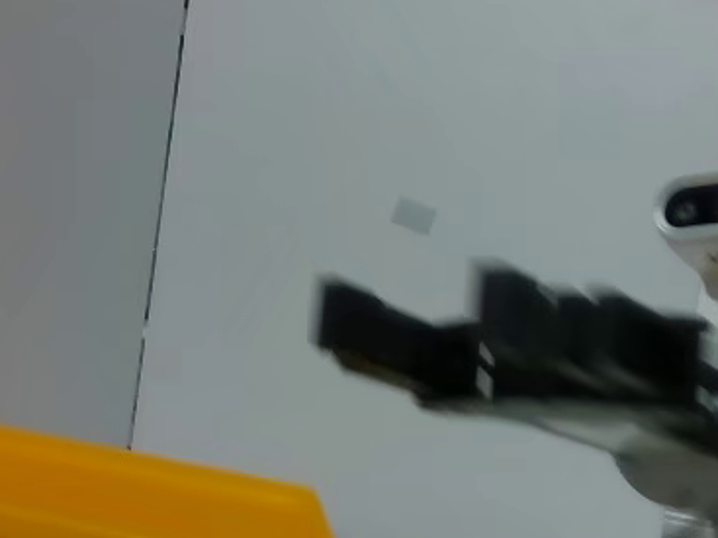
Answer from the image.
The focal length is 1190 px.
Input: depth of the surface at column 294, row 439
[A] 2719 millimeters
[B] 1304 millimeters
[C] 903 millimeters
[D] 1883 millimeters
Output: [C]
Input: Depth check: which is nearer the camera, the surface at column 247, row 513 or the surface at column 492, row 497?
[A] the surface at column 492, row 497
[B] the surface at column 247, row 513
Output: [B]
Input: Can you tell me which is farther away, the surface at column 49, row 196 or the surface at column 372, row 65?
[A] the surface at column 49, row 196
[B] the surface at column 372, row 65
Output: [B]
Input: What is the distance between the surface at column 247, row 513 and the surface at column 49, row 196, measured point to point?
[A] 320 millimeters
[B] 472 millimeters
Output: [A]
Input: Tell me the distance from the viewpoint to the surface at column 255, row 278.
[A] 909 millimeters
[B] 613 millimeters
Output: [A]
